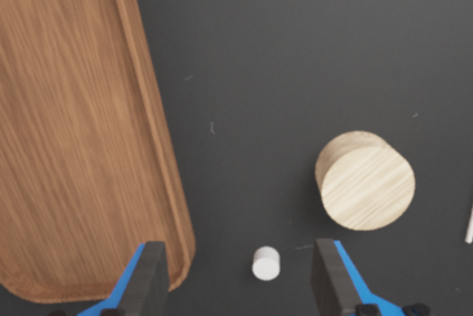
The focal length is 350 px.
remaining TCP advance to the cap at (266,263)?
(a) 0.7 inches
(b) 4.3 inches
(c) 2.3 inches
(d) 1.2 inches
(c)
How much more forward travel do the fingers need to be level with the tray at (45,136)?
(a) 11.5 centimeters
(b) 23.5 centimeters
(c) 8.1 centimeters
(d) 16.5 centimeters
(c)
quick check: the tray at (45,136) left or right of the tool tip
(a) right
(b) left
(b)
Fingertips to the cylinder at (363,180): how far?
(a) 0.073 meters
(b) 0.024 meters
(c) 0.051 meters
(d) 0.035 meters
(a)
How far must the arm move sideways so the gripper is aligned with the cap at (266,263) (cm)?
Right by 1.6 centimeters.
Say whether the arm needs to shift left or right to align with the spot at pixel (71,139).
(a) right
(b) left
(b)
